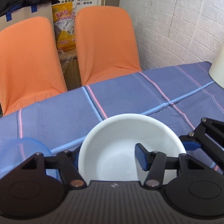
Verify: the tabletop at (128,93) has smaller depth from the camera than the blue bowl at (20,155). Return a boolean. False
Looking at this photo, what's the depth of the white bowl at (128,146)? Approximately 151 millimetres
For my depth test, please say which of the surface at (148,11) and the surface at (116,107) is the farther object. The surface at (148,11)
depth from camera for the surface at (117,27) Approximately 613 millimetres
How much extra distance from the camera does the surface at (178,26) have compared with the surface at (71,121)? Approximately 301 millimetres
